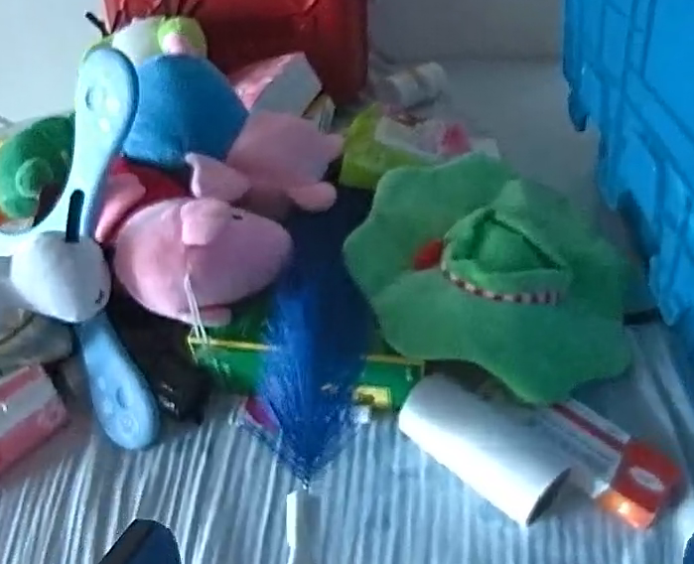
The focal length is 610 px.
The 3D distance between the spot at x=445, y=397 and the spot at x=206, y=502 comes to 164 mm.
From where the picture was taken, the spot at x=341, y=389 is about 342 mm away.
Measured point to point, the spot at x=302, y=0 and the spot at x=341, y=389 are 457 mm apart.
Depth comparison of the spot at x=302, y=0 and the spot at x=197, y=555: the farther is the spot at x=302, y=0.
